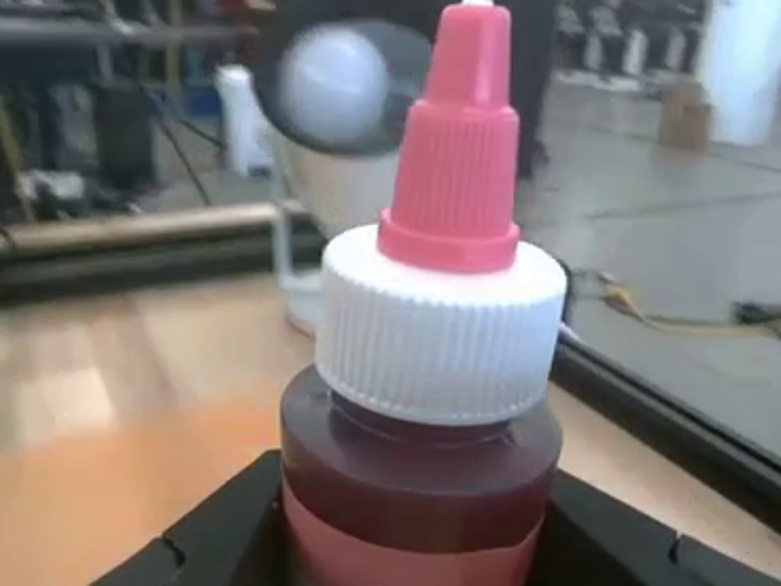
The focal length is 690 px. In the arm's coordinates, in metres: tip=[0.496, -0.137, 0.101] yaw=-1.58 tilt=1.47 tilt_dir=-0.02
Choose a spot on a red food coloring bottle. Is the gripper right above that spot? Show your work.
Red food coloring bottle: pixel (421, 470)
Spot straight below the gripper: below the image
Gap right in the image ≈ -0.002 m
Gap up in the image ≈ -0.029 m, after correcting for the viewing angle (in raw pixels, the point is above the landing spot)
Image right, in the arm's axes = (cos(yaw), sin(yaw)) = (cos(-1.58), sin(-1.58)) = (-0.009, -1.000)
Image up, in the arm's axes = (-sin(yaw), cos(yaw)) = (1.000, -0.009)
Move = gap right × image right + gap up × image up = -0.002 × (-0.009, -1.000) + (-0.029) × (1.000, -0.009) = (-0.029, 0.002) m
Target = tip + move = (0.496, -0.137) + (-0.029, 0.002) = (0.467, -0.135) m
Distance to move = √((-0.029)² + 0.002²) = 0.029 m
Lined up (within 0.02 m)? 0.029 ≥ 0.02, so no
